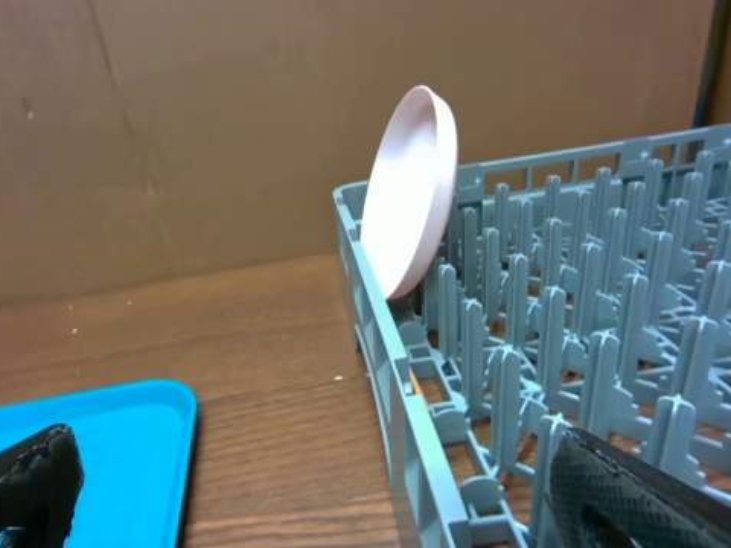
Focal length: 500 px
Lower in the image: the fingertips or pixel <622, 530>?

Pixel <622, 530>.

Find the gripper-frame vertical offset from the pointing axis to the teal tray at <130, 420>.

0.201 metres down.

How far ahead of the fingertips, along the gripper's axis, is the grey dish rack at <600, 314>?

0.274 metres.

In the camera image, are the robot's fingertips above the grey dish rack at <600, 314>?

No.

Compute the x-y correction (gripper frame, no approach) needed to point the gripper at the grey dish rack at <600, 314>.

0.228 metres to the right, then 0.123 metres down.

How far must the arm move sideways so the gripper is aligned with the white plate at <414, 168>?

0.090 metres to the right.

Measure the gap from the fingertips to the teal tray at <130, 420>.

0.344 metres.

